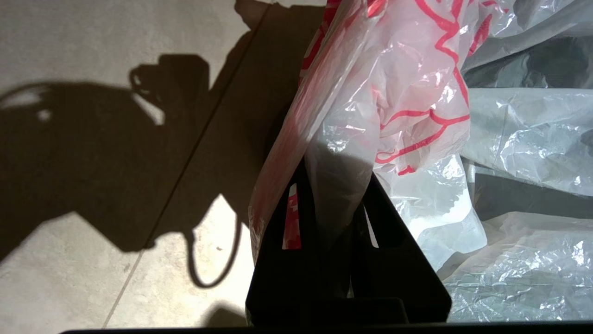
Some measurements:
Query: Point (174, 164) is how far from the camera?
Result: Estimated at 0.349 meters.
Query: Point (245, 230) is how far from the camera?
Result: Estimated at 0.373 meters.
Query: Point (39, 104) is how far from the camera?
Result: Estimated at 0.315 meters.
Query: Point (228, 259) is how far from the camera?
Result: Estimated at 0.369 meters.
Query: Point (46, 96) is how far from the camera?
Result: Estimated at 0.316 meters.
